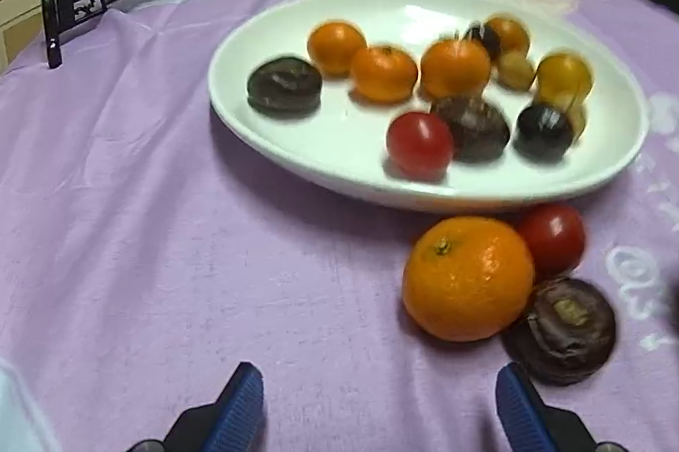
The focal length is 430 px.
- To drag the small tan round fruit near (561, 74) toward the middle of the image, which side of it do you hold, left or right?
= left
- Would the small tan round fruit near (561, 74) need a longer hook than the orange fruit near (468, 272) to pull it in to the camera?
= yes
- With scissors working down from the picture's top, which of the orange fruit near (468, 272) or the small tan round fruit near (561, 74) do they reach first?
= the small tan round fruit
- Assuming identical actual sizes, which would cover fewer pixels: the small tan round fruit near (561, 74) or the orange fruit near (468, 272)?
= the small tan round fruit
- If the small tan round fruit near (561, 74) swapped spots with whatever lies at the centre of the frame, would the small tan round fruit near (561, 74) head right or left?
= left
